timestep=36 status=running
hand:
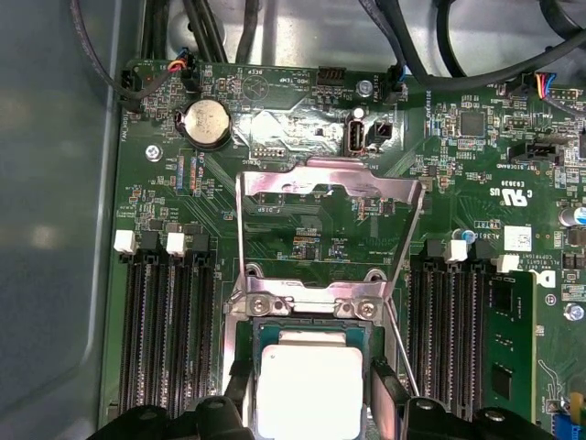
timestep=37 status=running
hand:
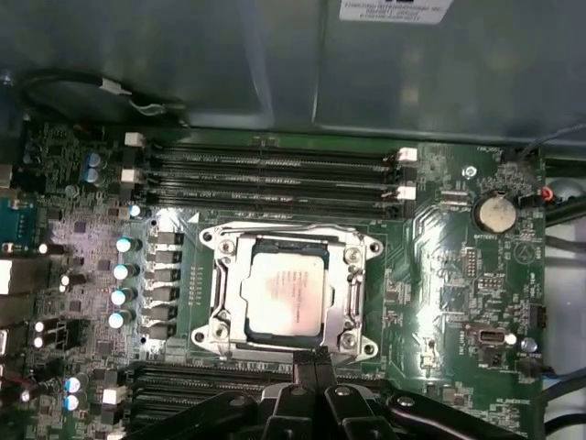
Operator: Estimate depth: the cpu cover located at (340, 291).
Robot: 19.5 cm
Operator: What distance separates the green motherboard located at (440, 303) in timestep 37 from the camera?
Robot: 20.1 cm
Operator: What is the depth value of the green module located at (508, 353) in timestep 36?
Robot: 14.3 cm
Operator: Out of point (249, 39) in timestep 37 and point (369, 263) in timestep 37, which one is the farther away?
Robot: point (369, 263) in timestep 37
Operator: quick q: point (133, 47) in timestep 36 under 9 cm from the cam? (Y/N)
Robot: N
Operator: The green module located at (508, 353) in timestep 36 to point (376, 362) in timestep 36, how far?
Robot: 5.2 cm
